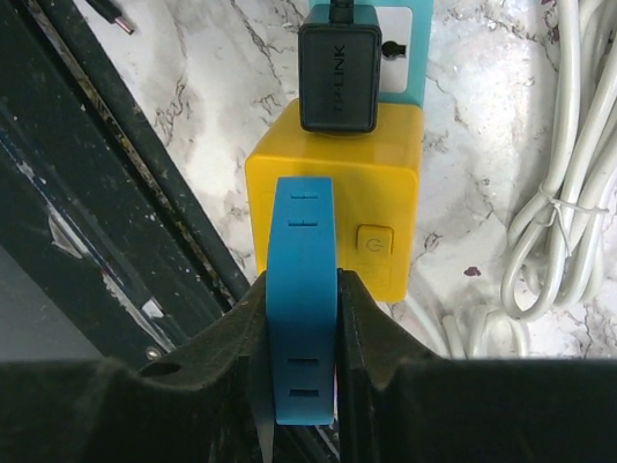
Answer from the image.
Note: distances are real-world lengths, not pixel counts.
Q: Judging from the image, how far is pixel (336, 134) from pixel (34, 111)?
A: 20.3cm
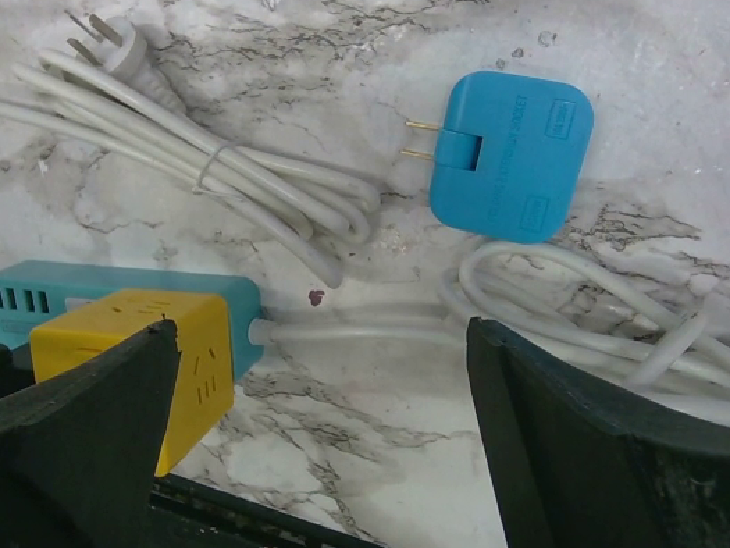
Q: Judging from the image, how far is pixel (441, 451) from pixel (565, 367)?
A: 19.3cm
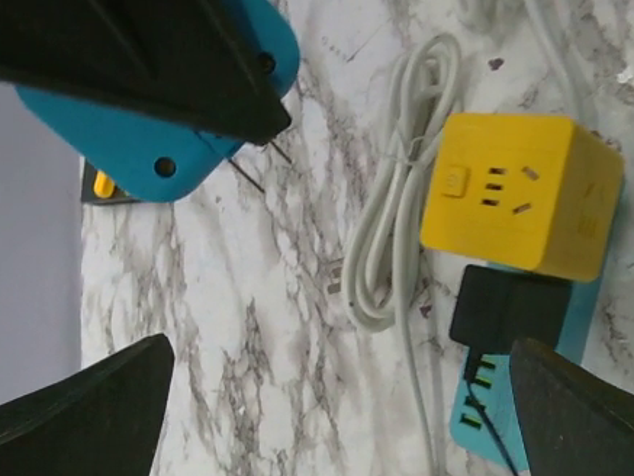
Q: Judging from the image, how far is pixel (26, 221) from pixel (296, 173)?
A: 41.6cm
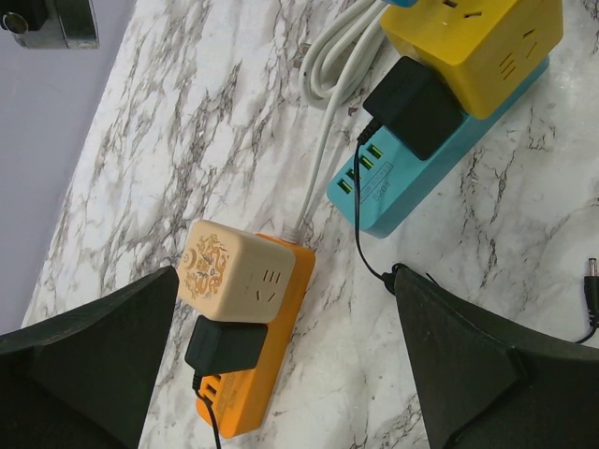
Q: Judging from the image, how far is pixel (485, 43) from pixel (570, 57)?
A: 10.0cm
